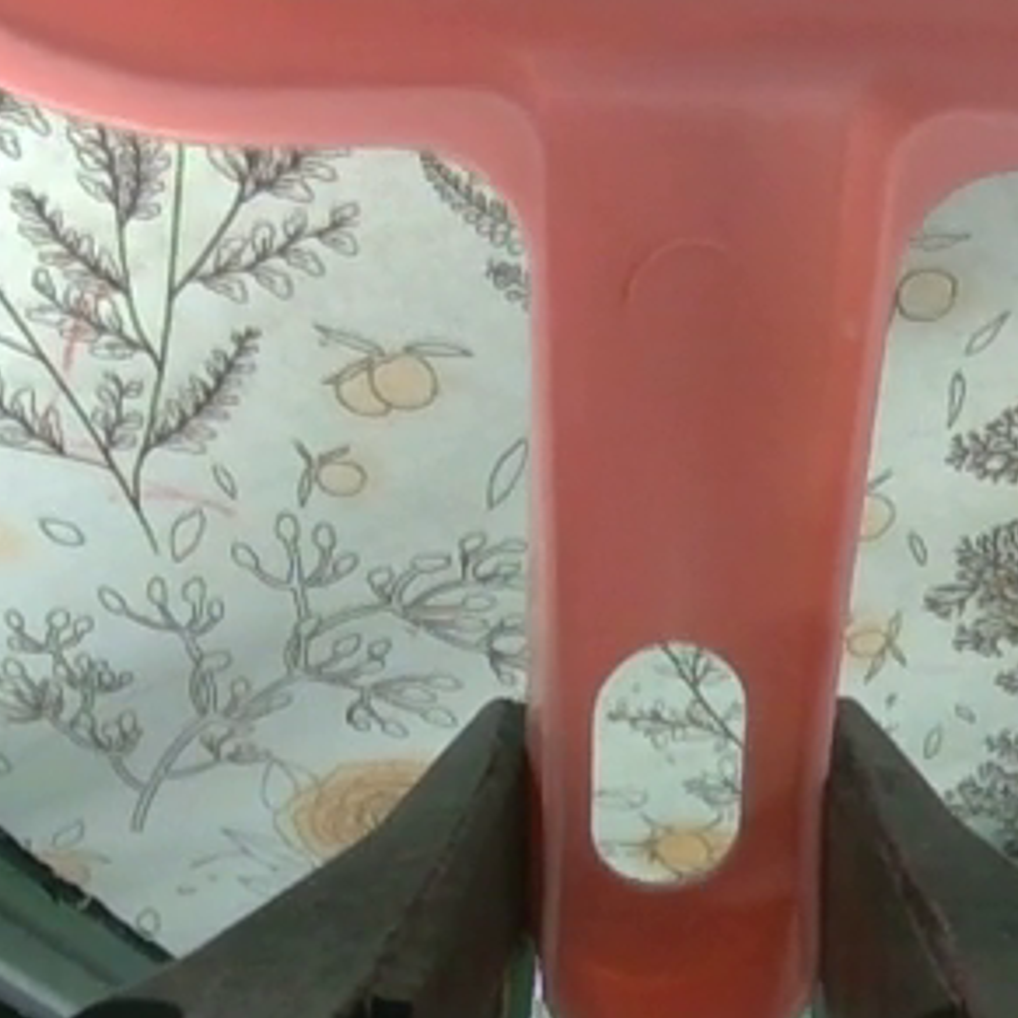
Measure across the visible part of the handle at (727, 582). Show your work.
True span ≈ 2.4 cm
Edge pixels: (536, 582), (844, 582)
Apparent span = 844 - 536 = 308 px
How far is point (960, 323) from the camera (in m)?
0.199
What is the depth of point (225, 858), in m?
0.087
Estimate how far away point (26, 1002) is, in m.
0.056
